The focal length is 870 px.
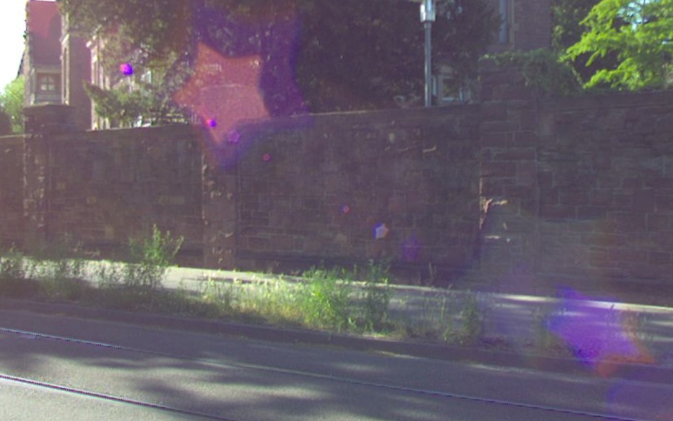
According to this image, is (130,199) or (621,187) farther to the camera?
(130,199)

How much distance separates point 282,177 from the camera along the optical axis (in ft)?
41.8

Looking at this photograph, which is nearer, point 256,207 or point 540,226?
point 540,226

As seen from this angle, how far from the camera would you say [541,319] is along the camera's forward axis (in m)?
8.79

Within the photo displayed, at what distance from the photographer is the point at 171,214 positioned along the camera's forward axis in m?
14.0

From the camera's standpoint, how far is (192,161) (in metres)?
13.8

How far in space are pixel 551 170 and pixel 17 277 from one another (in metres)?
6.79

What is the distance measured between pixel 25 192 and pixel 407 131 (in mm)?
8403

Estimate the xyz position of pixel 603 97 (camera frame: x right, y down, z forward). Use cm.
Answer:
(300, -124, 990)

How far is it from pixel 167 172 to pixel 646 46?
35987 millimetres

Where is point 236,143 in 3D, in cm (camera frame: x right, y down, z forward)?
(-154, -99, 1315)

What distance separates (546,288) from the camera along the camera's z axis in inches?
405

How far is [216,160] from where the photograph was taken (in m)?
13.3

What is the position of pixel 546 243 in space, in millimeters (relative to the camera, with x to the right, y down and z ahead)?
(2469, 369, 10391)

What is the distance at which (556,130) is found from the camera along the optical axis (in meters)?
10.2

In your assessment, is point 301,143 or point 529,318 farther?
point 301,143

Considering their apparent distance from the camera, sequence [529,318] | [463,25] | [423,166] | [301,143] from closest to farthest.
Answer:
[529,318], [423,166], [301,143], [463,25]

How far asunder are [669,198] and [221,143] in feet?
21.6

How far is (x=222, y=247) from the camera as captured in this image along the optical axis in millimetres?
13292

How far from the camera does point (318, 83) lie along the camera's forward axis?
753 inches

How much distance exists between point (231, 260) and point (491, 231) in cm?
433

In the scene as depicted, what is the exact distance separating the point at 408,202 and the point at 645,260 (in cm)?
307

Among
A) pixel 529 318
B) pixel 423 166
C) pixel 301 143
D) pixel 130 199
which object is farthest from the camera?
pixel 130 199
